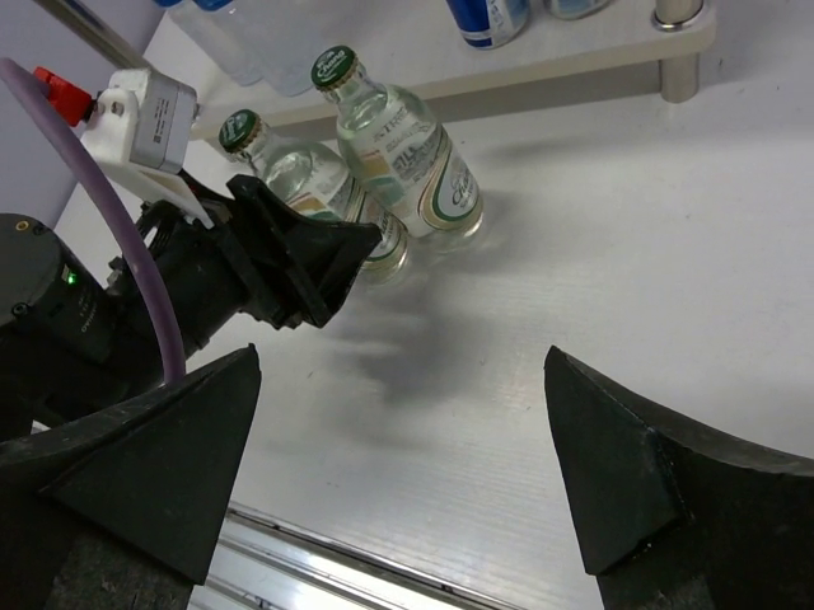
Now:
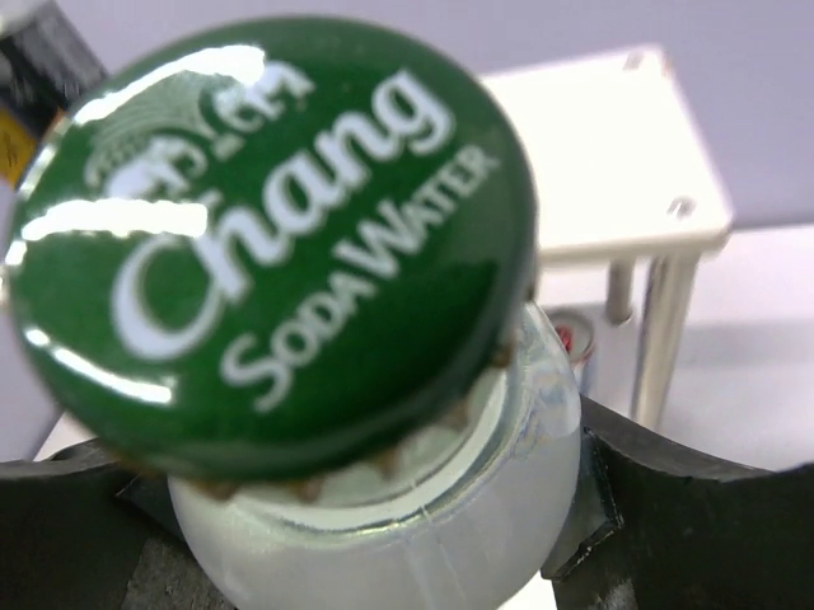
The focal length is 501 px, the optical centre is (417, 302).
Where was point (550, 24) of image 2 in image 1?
out of view
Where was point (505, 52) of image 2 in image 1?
out of view
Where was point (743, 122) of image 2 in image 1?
out of view
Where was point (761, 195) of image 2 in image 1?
out of view
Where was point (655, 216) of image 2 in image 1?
out of view
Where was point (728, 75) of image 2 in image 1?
out of view
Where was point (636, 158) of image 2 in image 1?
out of view
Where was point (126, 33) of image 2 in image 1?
out of view
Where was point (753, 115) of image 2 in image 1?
out of view
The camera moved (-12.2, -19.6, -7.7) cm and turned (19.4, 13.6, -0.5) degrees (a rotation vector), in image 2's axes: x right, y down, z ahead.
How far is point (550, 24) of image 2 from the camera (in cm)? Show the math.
Match in image 1: out of view, so can't triangulate
Estimated depth ≈ 51.7 cm
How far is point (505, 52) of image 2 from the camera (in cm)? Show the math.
Match in image 1: out of view, so can't triangulate
Estimated depth ≈ 54.3 cm
